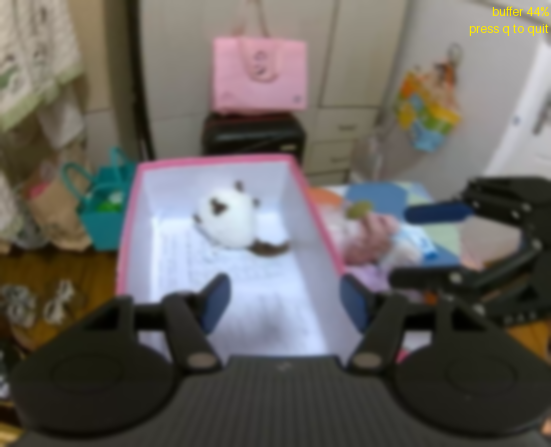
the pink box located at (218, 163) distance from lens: 13.8 inches
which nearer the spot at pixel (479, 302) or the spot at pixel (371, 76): The spot at pixel (479, 302)
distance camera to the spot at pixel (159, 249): 14.4 inches
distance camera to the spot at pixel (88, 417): 1.5 inches
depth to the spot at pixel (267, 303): 13.1 inches
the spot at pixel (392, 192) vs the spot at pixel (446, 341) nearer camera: The spot at pixel (446, 341)
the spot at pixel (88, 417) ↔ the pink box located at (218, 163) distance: 13.2 inches
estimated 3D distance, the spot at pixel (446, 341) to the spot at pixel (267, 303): 11.2 inches
